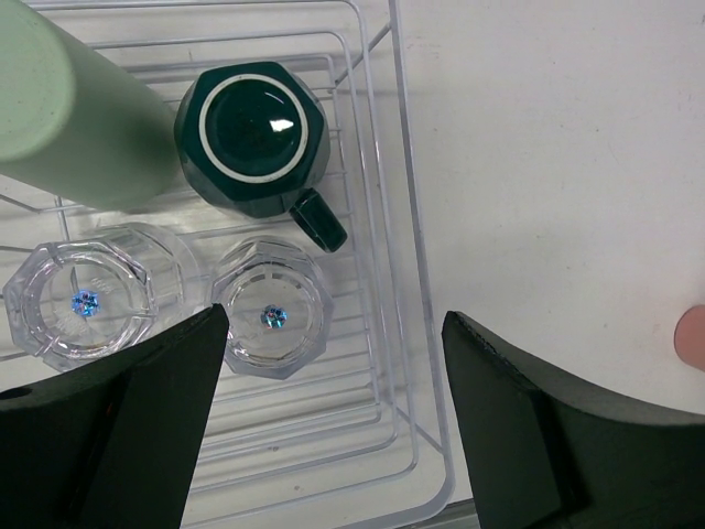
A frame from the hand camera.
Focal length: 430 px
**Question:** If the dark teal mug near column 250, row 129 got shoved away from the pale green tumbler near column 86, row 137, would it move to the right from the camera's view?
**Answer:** yes

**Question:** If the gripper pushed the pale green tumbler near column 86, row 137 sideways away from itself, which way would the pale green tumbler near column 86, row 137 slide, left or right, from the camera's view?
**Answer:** left

